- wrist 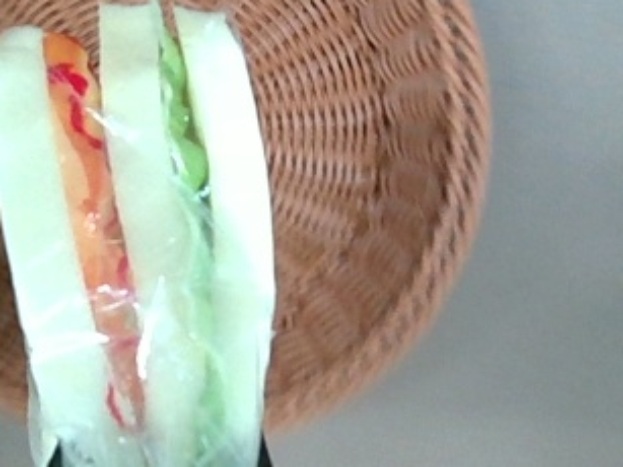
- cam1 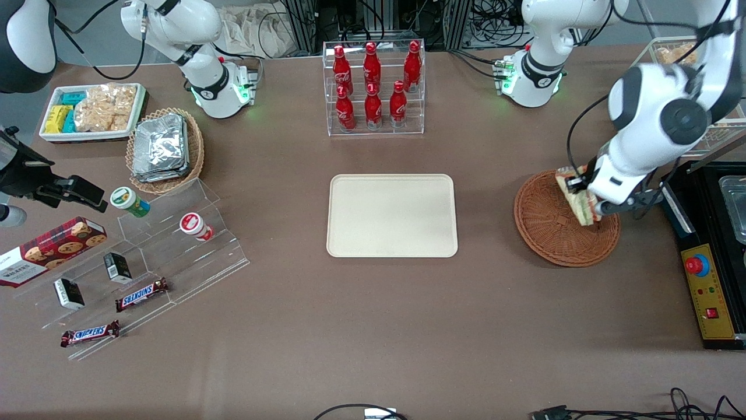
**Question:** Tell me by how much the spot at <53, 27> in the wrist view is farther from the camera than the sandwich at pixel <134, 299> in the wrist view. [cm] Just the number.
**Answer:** 21.3

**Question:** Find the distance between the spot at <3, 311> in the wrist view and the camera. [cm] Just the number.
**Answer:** 38.4

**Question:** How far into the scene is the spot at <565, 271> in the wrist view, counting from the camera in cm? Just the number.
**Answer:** 40.8

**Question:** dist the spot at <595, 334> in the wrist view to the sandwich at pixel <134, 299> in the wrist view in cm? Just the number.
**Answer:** 33.8

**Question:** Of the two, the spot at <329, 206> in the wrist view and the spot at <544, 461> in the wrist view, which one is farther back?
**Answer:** spot at <544, 461> in the wrist view

